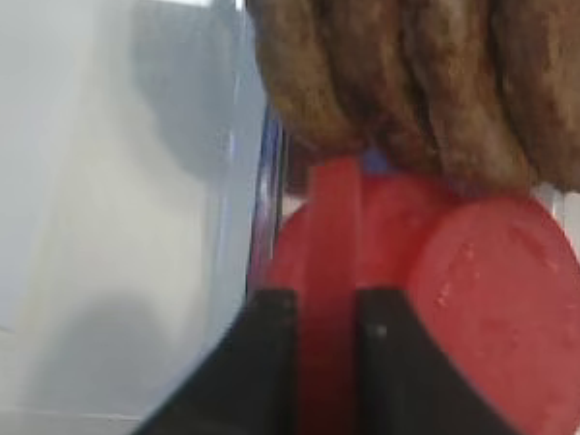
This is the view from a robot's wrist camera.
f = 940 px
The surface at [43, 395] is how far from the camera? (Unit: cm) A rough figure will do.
27 cm
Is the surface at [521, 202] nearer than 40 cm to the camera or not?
yes
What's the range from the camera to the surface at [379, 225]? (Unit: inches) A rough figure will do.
9 in
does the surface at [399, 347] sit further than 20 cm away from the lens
no
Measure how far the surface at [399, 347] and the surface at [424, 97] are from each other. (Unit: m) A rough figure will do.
0.14 m
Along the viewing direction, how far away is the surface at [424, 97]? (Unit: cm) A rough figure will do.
23 cm
